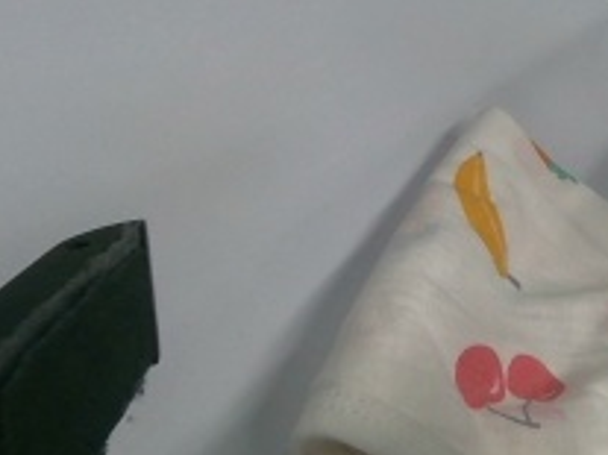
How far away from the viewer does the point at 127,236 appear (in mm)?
93

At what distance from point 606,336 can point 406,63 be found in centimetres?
13.6

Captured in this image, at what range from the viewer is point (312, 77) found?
0.224 metres

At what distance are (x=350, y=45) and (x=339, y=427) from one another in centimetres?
16.7

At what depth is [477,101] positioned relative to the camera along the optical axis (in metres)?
0.251

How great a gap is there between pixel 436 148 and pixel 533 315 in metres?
0.077

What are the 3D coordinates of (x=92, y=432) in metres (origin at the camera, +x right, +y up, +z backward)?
(-0.026, -0.025, -0.083)

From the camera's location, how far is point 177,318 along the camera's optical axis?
0.500ft

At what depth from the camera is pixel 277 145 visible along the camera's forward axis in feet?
0.648

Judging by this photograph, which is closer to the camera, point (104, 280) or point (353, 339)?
point (104, 280)

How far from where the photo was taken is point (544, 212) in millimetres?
207

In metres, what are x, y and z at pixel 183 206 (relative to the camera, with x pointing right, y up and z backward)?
(-0.031, 0.006, -0.172)

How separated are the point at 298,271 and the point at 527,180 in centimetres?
8.8

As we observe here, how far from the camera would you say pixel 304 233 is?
0.588ft

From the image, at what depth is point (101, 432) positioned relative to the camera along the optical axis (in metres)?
0.086

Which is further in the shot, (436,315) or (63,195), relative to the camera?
(63,195)

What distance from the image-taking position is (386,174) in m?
0.205

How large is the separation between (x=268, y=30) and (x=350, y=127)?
2.02 inches

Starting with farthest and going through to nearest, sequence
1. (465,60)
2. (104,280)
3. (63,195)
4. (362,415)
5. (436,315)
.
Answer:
1. (465,60)
2. (63,195)
3. (436,315)
4. (362,415)
5. (104,280)

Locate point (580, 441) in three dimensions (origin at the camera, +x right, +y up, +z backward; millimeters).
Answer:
(58, -45, -130)

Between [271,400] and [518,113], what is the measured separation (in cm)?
16.9

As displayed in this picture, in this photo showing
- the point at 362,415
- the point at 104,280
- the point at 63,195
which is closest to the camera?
the point at 104,280
